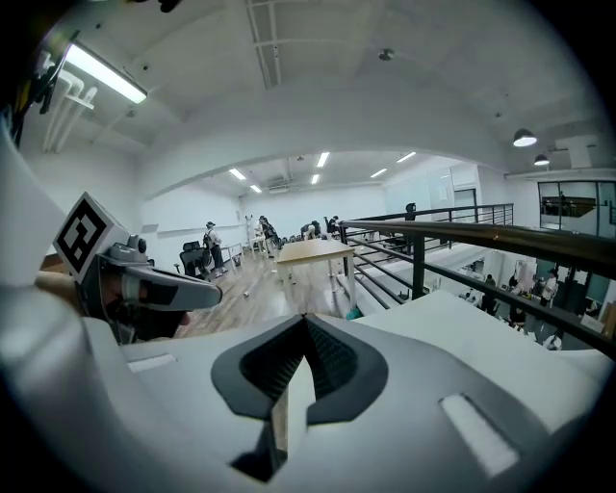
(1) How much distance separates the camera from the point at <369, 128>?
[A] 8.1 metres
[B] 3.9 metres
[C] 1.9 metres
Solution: C
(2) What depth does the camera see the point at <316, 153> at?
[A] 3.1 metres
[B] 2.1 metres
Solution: B
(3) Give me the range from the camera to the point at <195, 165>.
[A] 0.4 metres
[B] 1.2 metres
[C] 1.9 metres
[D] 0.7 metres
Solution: C
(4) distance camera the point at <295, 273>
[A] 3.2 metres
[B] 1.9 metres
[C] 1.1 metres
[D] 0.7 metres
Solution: A
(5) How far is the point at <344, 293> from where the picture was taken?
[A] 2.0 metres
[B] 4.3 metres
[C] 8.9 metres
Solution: A
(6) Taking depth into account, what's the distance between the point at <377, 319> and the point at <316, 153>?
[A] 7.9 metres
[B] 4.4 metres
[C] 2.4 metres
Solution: C
